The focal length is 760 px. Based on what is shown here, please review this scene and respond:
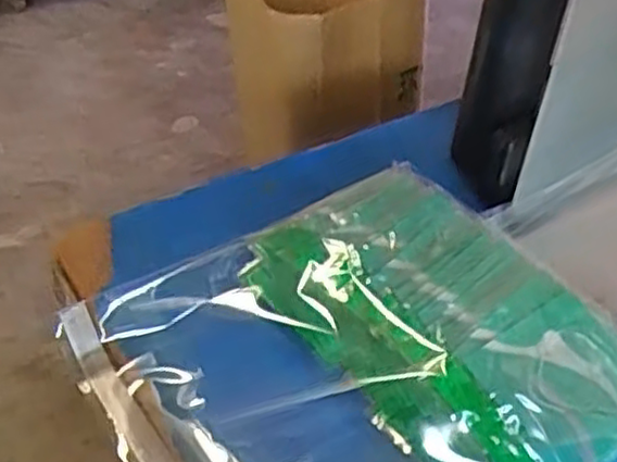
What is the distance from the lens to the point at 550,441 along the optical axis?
0.442 meters

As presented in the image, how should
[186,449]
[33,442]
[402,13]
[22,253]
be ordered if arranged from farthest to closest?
[22,253]
[33,442]
[402,13]
[186,449]

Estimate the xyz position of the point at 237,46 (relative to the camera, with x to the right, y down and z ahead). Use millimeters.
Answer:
(-110, -285, 1170)

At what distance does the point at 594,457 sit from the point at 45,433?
1.148 m

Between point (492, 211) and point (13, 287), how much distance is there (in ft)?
4.197

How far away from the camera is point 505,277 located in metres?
0.504

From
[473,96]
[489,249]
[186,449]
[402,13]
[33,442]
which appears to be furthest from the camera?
[33,442]

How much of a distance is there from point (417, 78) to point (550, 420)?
786 mm

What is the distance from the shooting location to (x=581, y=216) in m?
0.608

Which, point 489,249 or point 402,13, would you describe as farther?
point 402,13

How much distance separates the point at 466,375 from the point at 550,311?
8.0 centimetres

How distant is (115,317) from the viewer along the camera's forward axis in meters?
0.519

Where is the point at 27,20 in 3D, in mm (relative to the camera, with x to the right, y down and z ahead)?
(-877, -658, 2360)

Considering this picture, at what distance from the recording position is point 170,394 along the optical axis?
49.8cm

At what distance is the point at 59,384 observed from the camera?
55.98 inches

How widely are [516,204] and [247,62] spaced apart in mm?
659

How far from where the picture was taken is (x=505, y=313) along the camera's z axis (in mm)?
479

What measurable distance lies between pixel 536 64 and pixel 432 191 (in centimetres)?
12.6

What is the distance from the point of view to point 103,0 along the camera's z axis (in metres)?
2.355

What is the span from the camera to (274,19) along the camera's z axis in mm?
1070

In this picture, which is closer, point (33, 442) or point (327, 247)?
point (327, 247)

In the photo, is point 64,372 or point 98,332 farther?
point 64,372

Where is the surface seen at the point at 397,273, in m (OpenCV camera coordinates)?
(0.059, 0.028, 0.501)
